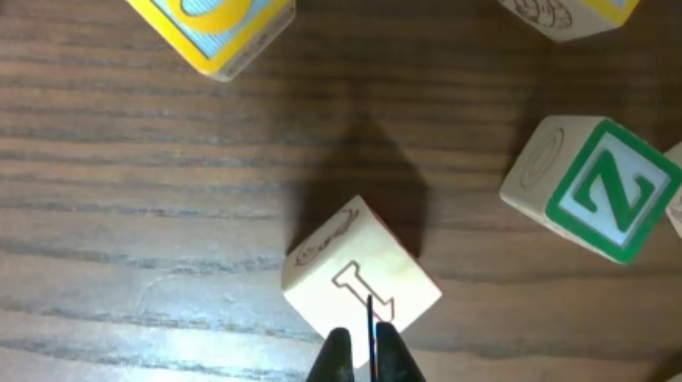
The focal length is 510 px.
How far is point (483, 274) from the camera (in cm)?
16.2
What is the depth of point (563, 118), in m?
0.145
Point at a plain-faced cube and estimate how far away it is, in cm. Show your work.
Position in the image: (362, 280)
Opposite edges: (309, 324), (400, 244)
Span in pixels = sqrt((400 - 309)^2 + (324 - 244)^2) = 121 px
Real span: about 3.1 cm
Depth = focal length * real span / span in pixels = 510 * 3.1 / 121 = 13.1 cm
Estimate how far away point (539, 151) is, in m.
0.147
